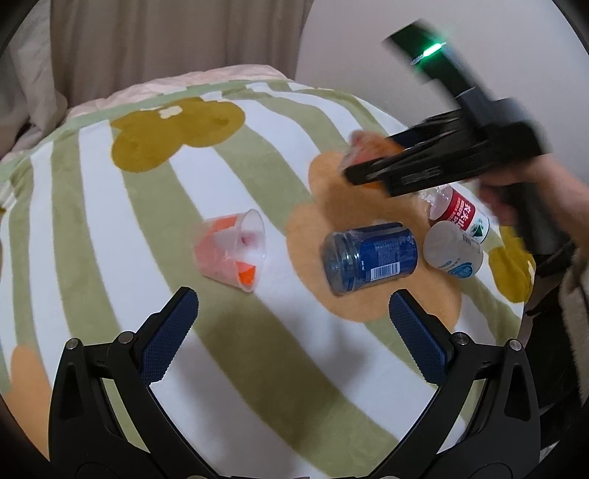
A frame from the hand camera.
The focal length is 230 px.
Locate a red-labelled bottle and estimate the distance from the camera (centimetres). x=456, y=209, 26 centimetres
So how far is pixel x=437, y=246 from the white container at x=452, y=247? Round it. 2 centimetres
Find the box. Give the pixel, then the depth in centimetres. no box visible
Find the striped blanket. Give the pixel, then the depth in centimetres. x=258, y=155, 32 centimetres
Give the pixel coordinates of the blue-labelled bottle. x=368, y=254
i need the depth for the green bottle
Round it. no green bottle in this image
